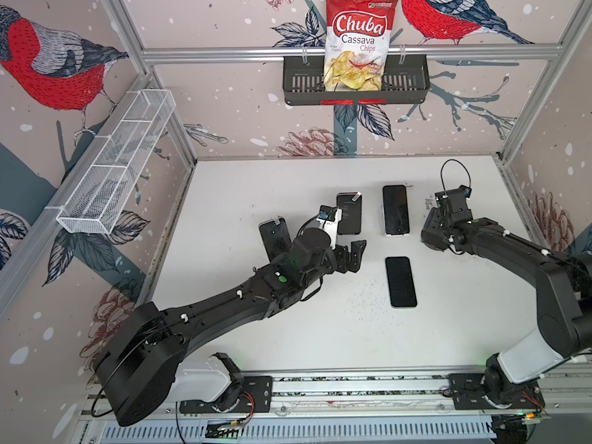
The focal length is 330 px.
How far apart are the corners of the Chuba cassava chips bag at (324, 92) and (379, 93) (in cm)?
15.3
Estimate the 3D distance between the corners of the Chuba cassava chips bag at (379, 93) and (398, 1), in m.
0.230
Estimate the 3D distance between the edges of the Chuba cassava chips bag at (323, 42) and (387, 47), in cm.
16.7
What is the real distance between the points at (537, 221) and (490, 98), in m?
0.439
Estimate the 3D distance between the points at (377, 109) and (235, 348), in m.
0.842
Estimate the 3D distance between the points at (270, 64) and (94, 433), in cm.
100.6
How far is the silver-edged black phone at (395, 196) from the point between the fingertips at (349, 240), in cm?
23.7
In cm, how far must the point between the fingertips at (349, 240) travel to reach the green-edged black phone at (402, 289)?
23.2
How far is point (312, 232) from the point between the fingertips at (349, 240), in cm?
19.9
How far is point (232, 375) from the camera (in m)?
0.640
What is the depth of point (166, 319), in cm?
45.2
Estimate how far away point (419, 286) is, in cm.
91.4
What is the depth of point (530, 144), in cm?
118.7
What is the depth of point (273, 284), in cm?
59.7
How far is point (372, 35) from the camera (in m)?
0.853
